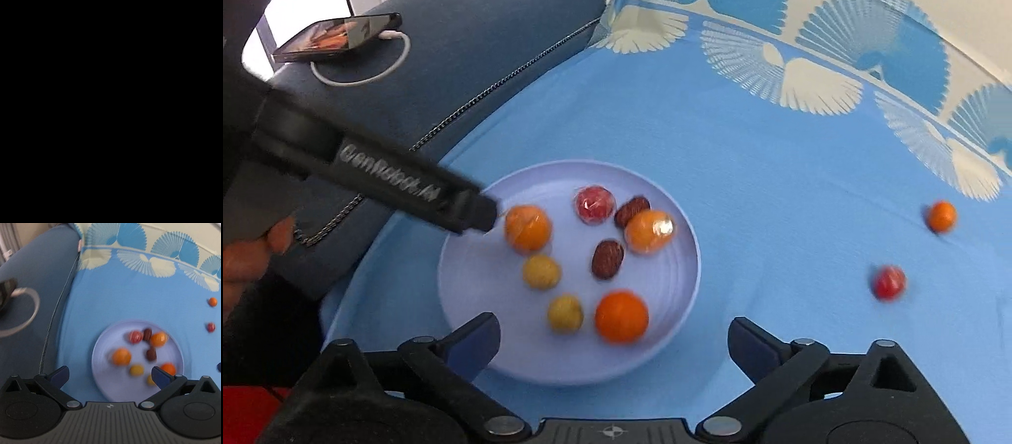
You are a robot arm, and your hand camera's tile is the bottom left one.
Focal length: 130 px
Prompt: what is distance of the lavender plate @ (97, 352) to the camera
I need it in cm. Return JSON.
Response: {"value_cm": 24.9}

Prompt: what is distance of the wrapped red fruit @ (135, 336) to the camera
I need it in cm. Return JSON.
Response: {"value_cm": 26.7}

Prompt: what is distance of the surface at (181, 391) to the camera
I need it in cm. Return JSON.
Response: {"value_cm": 7.6}

